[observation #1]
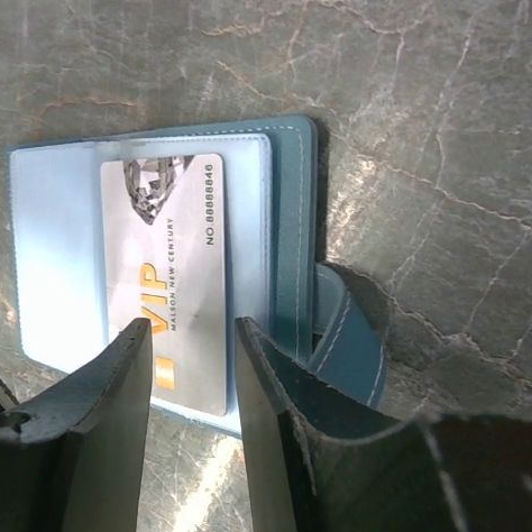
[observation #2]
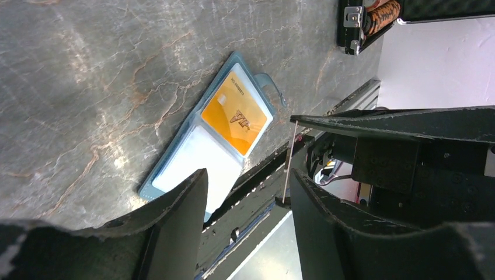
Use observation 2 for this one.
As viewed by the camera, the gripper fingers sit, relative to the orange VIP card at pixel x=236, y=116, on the right.
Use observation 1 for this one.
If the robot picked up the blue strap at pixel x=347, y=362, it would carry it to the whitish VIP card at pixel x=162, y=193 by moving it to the left in the frame.
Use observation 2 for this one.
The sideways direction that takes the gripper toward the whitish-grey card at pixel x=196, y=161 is left.
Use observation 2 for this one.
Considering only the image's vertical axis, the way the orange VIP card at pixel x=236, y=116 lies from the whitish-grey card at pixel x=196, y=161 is up.
